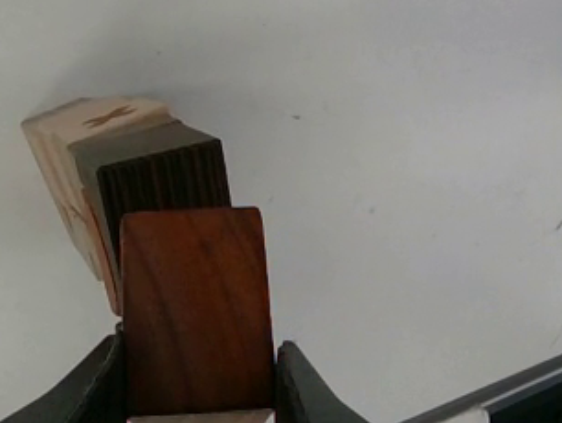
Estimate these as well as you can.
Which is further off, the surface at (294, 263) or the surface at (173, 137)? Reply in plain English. Probably the surface at (294, 263).
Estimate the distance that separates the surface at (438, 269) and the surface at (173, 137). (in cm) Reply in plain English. Approximately 27.5 centimeters.
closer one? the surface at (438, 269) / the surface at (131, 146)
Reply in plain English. It's the surface at (131, 146).
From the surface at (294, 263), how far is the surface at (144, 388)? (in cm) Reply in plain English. My estimate is 23.9 centimeters.
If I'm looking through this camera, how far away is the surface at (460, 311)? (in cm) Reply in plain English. Close to 43.1 centimeters.
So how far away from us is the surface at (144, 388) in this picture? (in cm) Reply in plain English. Approximately 13.8 centimeters.
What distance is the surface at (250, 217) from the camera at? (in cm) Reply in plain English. 15.0 centimeters.
